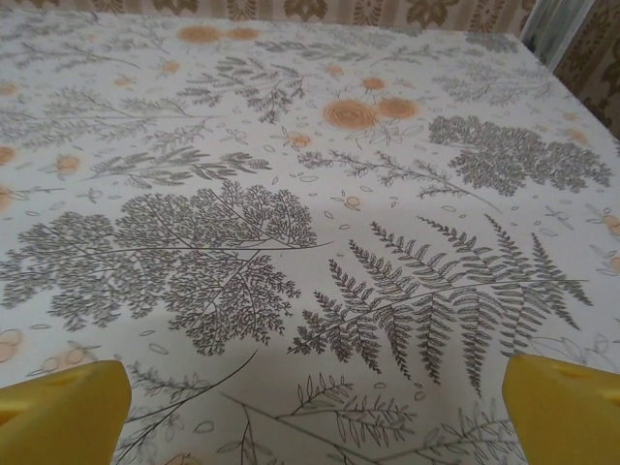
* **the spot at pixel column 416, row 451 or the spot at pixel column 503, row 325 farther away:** the spot at pixel column 503, row 325
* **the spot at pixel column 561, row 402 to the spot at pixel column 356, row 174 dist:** 7.3in
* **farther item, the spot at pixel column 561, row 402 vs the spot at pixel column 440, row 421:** the spot at pixel column 440, row 421
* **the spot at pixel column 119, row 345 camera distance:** 6.3in
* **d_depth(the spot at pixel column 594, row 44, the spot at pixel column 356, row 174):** 6.2in
